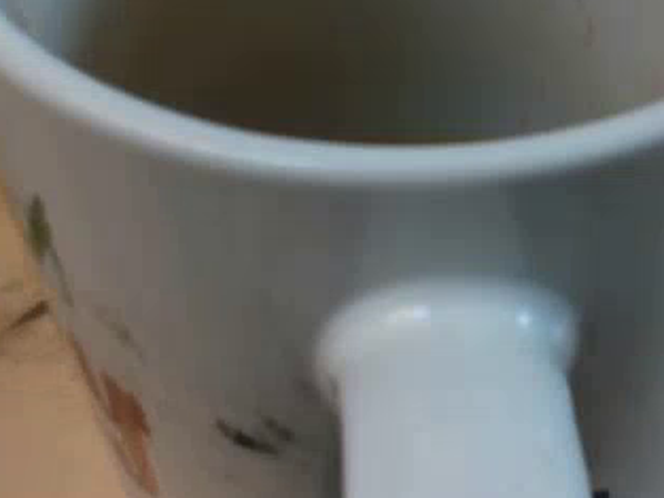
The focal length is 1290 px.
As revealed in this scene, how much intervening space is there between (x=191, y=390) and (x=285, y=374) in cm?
1.2

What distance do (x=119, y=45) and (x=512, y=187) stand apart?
0.240 ft

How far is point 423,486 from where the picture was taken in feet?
0.28

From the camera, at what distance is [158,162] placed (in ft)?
0.30

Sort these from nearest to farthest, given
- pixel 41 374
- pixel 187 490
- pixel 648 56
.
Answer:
pixel 187 490 < pixel 648 56 < pixel 41 374

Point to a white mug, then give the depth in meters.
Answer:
(389,204), 0.089 meters

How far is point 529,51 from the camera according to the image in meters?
0.17

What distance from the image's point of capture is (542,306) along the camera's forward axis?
9.6 cm

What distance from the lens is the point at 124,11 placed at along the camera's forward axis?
14.8 cm

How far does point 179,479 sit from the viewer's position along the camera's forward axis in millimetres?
129

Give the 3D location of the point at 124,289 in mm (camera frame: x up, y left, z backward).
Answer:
(-3, 17, -106)

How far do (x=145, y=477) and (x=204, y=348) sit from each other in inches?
1.39

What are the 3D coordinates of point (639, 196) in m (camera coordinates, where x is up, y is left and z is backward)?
(0.004, -0.022, -0.093)

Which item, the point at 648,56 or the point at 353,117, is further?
the point at 353,117

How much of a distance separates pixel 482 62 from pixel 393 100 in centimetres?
1.3

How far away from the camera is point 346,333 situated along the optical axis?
0.315ft

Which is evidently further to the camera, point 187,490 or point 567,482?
point 187,490

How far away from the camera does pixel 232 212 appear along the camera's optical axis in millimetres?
92
